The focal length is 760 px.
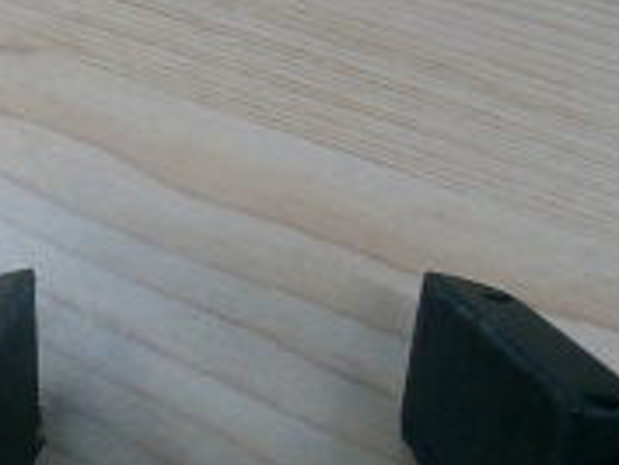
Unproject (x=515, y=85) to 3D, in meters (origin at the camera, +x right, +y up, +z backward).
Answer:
(0.037, 0.027, -0.154)

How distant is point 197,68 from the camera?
14.5 cm

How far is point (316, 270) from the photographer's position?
12.3 cm

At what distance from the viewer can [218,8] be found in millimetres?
154

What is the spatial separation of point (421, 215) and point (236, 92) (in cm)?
4.0

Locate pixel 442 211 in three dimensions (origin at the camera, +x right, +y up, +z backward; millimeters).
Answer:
(21, 3, -134)

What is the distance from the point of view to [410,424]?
10.8 centimetres

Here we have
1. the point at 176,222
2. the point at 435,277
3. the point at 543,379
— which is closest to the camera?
the point at 543,379

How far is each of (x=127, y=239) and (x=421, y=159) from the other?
0.053m

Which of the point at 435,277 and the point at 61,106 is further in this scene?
the point at 61,106

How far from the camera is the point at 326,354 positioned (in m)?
0.115

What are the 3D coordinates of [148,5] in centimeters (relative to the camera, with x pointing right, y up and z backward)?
(-3.2, 4.5, -15.2)

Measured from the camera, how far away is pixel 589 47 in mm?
163

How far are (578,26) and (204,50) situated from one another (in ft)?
0.242

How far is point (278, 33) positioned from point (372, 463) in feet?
0.280

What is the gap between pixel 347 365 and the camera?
115mm

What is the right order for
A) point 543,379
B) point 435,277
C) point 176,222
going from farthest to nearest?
point 176,222
point 435,277
point 543,379

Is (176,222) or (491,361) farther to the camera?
(176,222)

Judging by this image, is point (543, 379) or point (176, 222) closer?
point (543, 379)

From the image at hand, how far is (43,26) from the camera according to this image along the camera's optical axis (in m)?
0.145

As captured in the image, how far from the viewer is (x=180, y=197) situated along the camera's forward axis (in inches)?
5.01

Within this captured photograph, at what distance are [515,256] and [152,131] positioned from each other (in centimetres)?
6.4

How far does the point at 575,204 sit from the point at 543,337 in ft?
0.207
